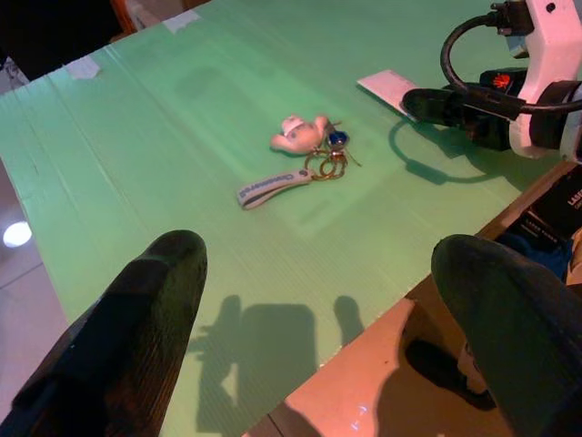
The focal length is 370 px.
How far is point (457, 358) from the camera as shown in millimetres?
763

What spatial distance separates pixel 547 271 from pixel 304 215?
0.769ft

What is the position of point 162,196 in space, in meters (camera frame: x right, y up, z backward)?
(-0.116, 0.021, -0.322)

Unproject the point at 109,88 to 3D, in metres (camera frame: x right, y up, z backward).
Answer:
(-0.208, 0.149, -0.412)

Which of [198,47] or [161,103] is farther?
[198,47]

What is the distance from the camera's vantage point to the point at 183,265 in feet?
0.27

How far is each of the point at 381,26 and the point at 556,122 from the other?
0.28m

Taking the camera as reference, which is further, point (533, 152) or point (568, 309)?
point (533, 152)

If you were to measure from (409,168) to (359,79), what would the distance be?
13.1cm

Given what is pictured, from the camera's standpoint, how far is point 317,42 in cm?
43.9

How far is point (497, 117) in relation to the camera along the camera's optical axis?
27.4 cm

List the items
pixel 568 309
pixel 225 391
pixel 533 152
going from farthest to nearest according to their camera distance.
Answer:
pixel 533 152 → pixel 225 391 → pixel 568 309

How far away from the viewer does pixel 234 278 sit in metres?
0.28

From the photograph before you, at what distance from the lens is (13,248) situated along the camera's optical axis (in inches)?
34.15

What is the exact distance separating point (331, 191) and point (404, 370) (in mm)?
590

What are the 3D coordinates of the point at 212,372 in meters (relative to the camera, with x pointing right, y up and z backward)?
(-0.053, -0.099, -0.240)

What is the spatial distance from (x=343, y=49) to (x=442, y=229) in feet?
0.84

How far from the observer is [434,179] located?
0.32 metres

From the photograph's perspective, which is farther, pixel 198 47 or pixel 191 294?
pixel 198 47

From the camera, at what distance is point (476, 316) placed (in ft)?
0.27

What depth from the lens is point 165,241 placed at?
88 mm

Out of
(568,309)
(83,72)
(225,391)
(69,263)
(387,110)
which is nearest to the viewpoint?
(568,309)

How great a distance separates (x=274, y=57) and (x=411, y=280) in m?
0.30
